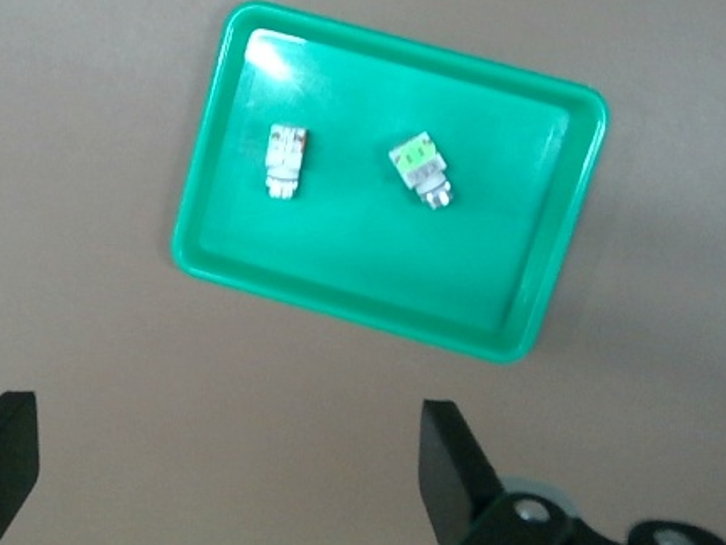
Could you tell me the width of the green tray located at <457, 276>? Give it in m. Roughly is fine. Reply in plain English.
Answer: The green tray located at <457, 276> is roughly 0.34 metres across.
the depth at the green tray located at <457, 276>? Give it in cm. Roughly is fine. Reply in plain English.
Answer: The green tray located at <457, 276> appears at a camera distance of 60 centimetres.
